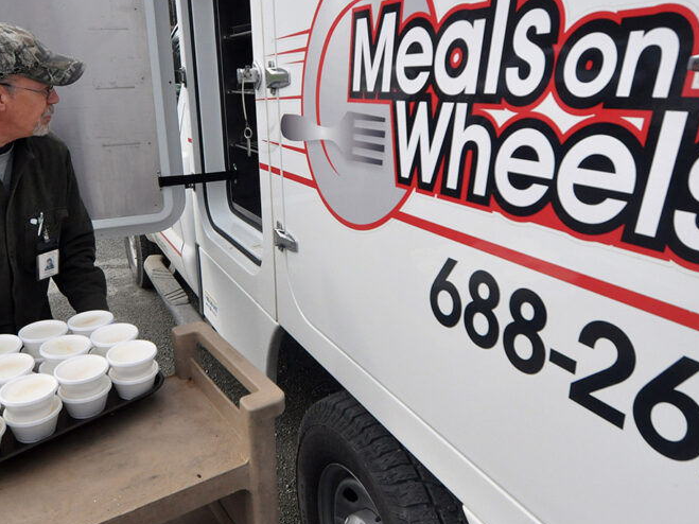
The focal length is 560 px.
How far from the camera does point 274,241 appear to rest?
1.84 metres

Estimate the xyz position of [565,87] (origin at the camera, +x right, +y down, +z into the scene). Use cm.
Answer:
(31, -25, 81)

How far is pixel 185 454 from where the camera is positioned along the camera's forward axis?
1.13m

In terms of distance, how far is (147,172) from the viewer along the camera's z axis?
2542mm

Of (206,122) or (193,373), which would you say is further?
(206,122)

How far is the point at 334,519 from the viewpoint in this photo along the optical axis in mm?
1714

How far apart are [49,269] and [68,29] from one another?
1.03 meters

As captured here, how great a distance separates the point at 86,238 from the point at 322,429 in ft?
3.72

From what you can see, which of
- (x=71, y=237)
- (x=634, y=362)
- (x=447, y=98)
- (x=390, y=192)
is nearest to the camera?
(x=634, y=362)

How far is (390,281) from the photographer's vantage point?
125 cm

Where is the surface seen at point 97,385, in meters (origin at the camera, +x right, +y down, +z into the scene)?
(-0.54, 0.26, 1.18)

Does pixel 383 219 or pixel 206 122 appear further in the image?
pixel 206 122

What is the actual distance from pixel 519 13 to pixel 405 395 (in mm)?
799

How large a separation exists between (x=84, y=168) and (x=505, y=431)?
2126mm

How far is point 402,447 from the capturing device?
1.39 m

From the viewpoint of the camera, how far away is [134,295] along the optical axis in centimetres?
457

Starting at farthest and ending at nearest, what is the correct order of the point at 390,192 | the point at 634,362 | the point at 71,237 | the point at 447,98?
1. the point at 71,237
2. the point at 390,192
3. the point at 447,98
4. the point at 634,362

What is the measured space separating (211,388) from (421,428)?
493mm

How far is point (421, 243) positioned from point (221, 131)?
1.88 m

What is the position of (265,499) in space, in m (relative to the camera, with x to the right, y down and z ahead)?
(-0.17, 0.48, 1.14)

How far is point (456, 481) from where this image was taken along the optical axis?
114 cm

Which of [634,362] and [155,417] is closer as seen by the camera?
[634,362]

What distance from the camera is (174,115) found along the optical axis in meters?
2.56
